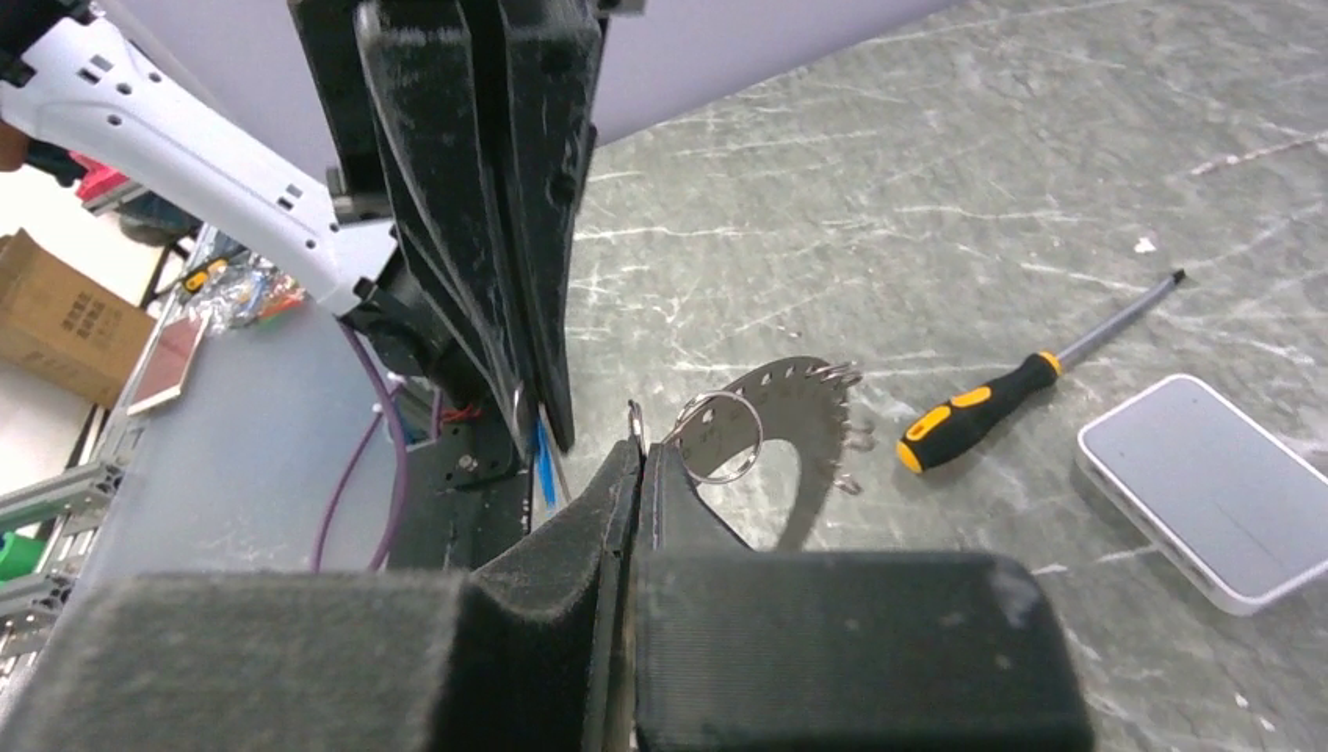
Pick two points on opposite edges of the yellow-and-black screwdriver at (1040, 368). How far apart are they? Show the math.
Real size ≈ 20.5 cm
Opposite edges: (902, 461), (1184, 273)
Size in the image = √((1184 − 902)² + (461 − 273)²) = 339 px
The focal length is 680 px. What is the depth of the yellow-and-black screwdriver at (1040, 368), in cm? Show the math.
Depth = focal length × real size ÷ size in the image = 680 × 20.5 ÷ 339 = 41.1 cm
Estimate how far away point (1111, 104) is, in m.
0.49
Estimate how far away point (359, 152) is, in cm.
17.8
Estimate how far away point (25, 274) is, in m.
2.10
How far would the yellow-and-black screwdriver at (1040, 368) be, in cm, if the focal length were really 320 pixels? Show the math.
Depth = focal length × real size ÷ size in the image = 320 × 20.5 ÷ 339 = 19.4 cm
